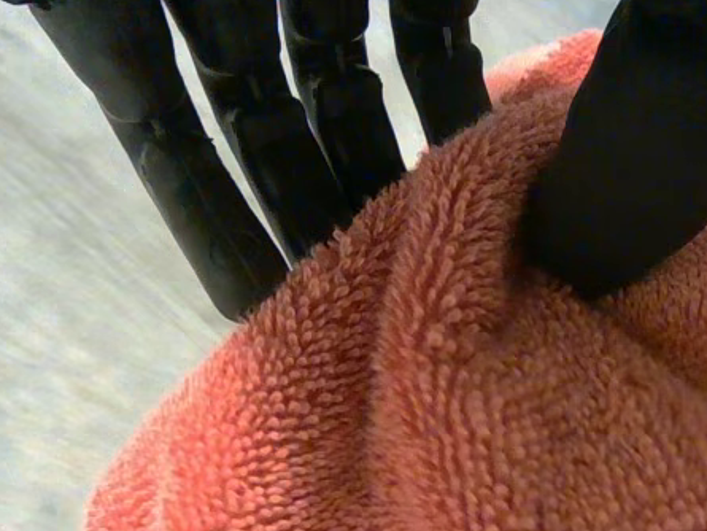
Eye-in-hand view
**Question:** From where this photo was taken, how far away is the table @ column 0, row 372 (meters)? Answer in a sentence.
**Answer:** From the lens, the table @ column 0, row 372 is about 0.577 m away.

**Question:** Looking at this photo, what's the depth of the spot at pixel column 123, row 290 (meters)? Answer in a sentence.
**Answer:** The camera sees the spot at pixel column 123, row 290 at a depth of 0.624 m.

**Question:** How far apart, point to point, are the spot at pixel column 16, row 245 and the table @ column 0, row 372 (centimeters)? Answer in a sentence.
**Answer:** The direct distance between the spot at pixel column 16, row 245 and the table @ column 0, row 372 works out to 11.4 cm.

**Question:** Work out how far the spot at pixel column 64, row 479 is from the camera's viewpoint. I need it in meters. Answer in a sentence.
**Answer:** Looking through the camera, the spot at pixel column 64, row 479 is about 0.586 m away.

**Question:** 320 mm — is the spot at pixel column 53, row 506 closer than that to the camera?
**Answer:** nope

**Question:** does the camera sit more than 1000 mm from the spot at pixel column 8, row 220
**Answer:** nope

